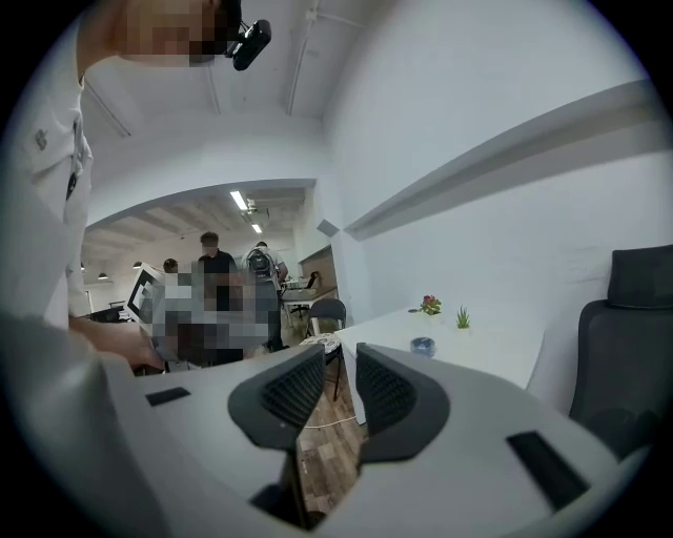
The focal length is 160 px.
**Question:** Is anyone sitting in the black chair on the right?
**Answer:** No, it's empty.

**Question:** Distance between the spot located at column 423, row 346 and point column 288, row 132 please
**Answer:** about 240.8 cm

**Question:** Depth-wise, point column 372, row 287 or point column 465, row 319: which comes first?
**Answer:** point column 465, row 319

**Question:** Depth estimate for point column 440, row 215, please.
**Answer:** about 74.2 cm

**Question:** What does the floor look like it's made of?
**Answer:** Wood or wood-look planks.

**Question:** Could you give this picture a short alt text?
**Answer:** Gripper's view of a white-walled office with people

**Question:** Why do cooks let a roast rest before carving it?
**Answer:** Resting helps the meat hold on to its juices, so less runs out when it's sliced.

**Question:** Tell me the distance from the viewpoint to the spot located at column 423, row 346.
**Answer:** about 50.9 cm

